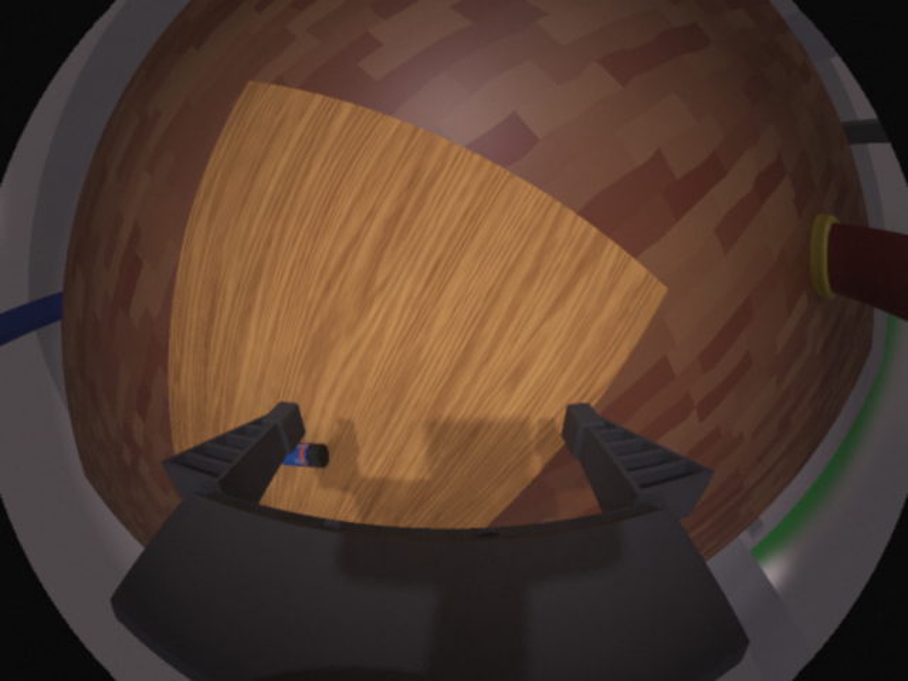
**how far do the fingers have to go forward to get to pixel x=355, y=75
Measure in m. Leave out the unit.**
0.066

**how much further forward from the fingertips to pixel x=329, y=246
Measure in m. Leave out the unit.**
0.064

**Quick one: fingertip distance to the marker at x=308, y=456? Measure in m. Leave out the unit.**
0.120

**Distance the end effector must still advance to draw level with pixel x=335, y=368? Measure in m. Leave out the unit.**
0.063

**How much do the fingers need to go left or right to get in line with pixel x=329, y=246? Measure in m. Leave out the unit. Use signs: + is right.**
-0.060

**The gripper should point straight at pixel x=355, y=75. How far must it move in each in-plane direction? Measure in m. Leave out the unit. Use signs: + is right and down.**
-0.048, -0.177

